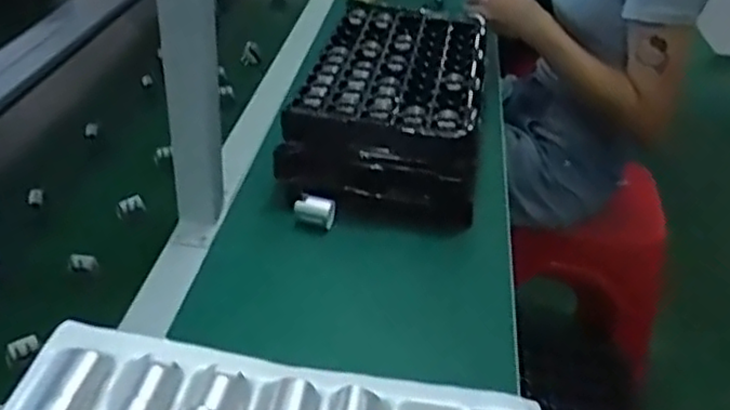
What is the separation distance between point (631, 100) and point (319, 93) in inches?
19.86

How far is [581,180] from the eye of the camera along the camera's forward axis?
1.18 m

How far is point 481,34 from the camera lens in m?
1.01

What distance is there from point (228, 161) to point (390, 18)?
0.37 metres

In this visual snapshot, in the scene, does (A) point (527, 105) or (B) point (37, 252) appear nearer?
(B) point (37, 252)

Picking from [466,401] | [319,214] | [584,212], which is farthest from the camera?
[584,212]

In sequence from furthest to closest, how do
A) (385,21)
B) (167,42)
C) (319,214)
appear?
(385,21) > (319,214) > (167,42)

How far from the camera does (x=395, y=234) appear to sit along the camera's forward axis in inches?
28.65

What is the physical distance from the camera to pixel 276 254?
0.75 m

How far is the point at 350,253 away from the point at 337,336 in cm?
9.0

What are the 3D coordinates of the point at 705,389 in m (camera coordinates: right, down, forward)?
(0.675, 0.366, 1.401)

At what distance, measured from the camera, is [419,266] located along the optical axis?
0.72 m

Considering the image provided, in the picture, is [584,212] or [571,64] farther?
[584,212]

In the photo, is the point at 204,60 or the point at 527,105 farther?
the point at 527,105

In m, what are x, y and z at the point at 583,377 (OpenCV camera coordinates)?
(0.345, 0.272, 1.117)

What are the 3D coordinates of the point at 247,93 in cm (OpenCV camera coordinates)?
(-16.8, -15.9, 100.1)

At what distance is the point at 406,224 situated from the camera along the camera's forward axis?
753 millimetres

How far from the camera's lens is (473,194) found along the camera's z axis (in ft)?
2.45

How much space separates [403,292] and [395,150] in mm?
151

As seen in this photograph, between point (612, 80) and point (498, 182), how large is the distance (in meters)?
0.33

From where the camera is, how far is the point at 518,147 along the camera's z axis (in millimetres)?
1213

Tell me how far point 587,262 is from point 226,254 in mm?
761

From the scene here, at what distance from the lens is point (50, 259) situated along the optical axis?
0.67 m
